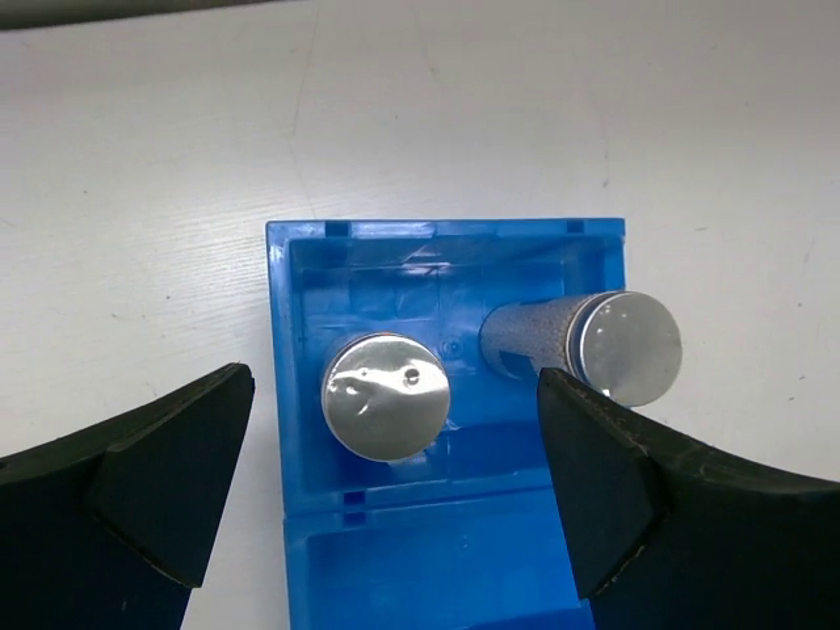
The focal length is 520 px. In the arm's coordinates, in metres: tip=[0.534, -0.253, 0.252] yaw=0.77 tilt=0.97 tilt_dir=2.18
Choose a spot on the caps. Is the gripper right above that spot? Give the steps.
Caps: pixel (386, 395)
Where the gripper would land: (357, 369)
Gap right in the image ≈ 0.014 m
Gap up in the image ≈ -0.012 m
Image right, in the arm's axes = (cos(yaw), sin(yaw)) = (cos(0.77), sin(0.77)) = (0.718, 0.696)
Image up, in the arm's axes = (-sin(yaw), cos(yaw)) = (-0.696, 0.718)
Move = gap right * image right + gap up * image up = 0.014 * (0.718, 0.696) + (-0.012) * (-0.696, 0.718) = (0.018, 0.001) m
New position = tip + move = (0.534, -0.253) + (0.018, 0.001) = (0.552, -0.252) m
Distance to move = sqrt(0.018^2 + 0.001^2) = 0.018 m
Lined up (within 0.02 m)? 0.018 < 0.02, so yes
